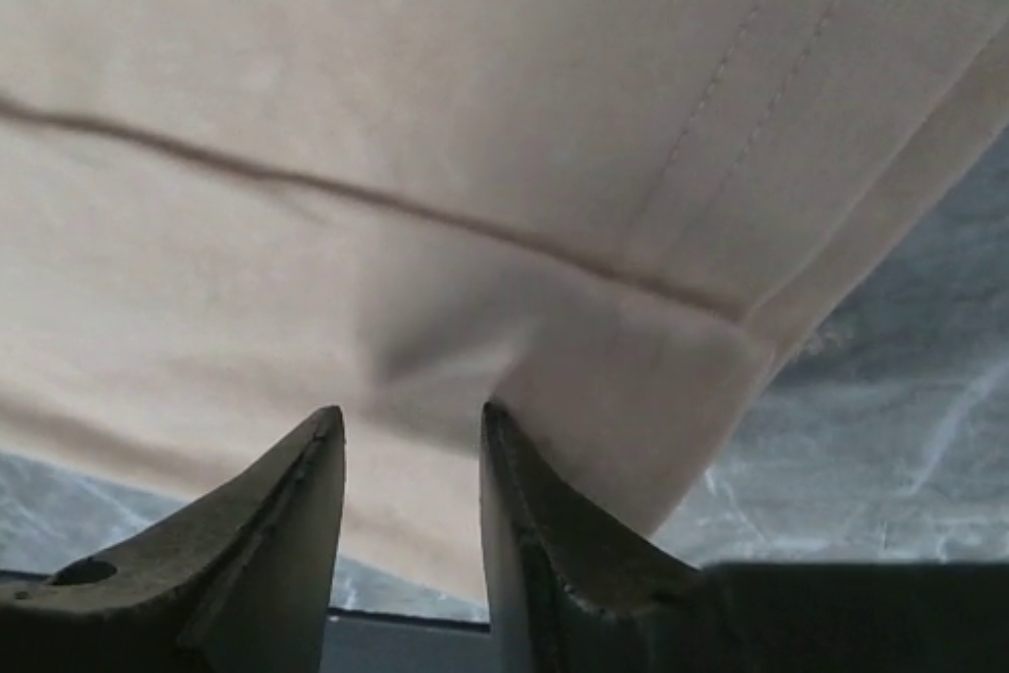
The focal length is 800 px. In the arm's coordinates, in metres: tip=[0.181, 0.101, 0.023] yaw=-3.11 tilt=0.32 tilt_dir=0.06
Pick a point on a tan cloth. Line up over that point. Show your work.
Tan cloth: pixel (596, 105)
Going straight down, the gripper lands at: (424, 390)
Gap right in the image ≈ 0.023 m
Gap up in the image ≈ 0.066 m
Image right, in the arm's axes = (cos(yaw), sin(yaw)) = (cos(-3.11), sin(-3.11)) = (-1.000, -0.032)
Image up, in the arm's axes = (-sin(yaw), cos(yaw)) = (0.032, -1.000)
Move = gap right × image right + gap up × image up = 0.023 × (-1.000, -0.032) + 0.066 × (0.032, -1.000) = (-0.021, -0.067) m
New position = tip + move = (0.181, 0.101) + (-0.021, -0.067) = (0.160, 0.034) m
Distance to move = √((-0.021)² + (-0.067)²) = 0.070 m
Lined up before moving (within 0.02 m)? 0.070 ≥ 0.02, so no
